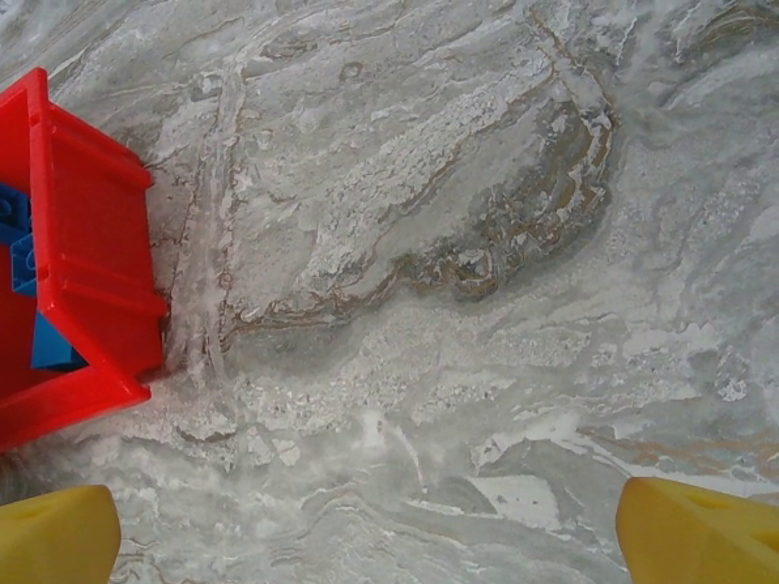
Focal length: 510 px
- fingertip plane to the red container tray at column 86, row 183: 20.9 cm
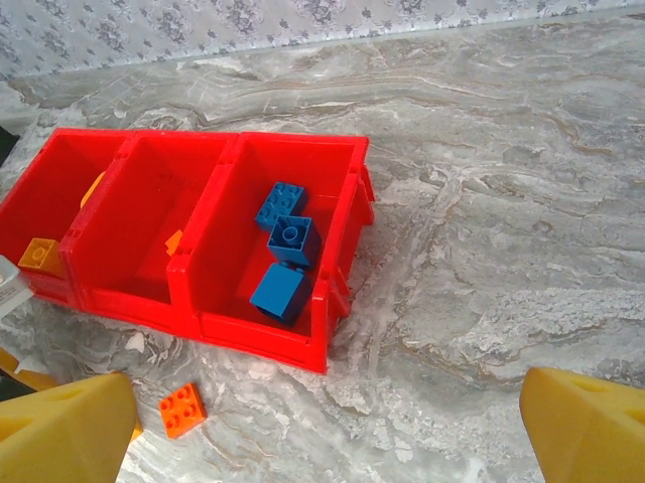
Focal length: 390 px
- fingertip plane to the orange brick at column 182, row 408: 16.0 cm
